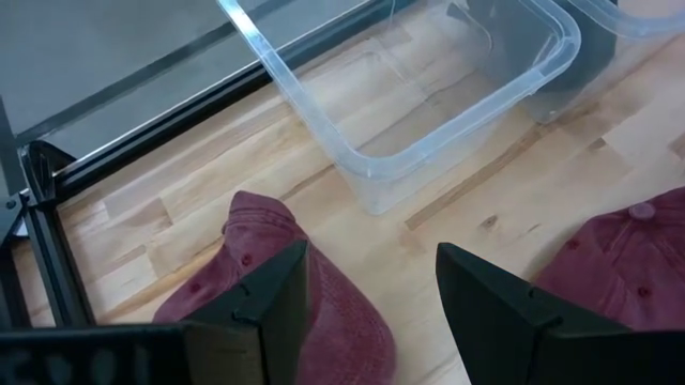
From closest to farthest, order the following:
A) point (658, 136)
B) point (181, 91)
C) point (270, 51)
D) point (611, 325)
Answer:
point (611, 325) < point (270, 51) < point (658, 136) < point (181, 91)

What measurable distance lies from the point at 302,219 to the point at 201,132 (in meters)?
0.17

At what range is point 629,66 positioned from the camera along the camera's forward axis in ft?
1.27

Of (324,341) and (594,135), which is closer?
(324,341)

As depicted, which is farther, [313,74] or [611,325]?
[313,74]

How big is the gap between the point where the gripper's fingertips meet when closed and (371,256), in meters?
0.23

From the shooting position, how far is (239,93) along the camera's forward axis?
1.355ft

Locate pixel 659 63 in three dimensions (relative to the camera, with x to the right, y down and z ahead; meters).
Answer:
(0.354, -0.149, 0.386)

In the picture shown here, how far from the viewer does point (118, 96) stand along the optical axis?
1566 millimetres

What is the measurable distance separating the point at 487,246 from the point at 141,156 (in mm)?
389

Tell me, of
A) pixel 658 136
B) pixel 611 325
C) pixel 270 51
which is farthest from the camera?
pixel 658 136

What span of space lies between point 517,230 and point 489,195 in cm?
4.3

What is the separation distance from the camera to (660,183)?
33.9 cm

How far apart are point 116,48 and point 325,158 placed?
1.83 meters

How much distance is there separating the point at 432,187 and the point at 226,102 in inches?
10.20

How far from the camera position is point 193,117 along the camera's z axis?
40.1 cm

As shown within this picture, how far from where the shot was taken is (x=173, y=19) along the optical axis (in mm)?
1710

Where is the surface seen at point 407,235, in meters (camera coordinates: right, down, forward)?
(0.061, 0.039, 0.343)

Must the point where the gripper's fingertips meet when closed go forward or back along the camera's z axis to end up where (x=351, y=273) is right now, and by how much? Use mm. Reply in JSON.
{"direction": "forward", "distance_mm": 225}

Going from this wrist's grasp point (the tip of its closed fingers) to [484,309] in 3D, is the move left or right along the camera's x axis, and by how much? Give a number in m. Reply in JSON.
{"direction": "right", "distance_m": 0.021}

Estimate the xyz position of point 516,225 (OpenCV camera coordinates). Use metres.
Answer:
(0.167, 0.028, 0.337)

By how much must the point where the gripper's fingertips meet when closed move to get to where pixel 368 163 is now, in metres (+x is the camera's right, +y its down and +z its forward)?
(0.004, -0.039, 0.102)

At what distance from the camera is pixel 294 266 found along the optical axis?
8.4cm

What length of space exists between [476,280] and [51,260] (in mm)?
413

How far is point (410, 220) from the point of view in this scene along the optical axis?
34.8 cm

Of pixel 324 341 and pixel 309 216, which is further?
pixel 309 216

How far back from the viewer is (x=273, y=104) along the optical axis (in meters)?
0.41
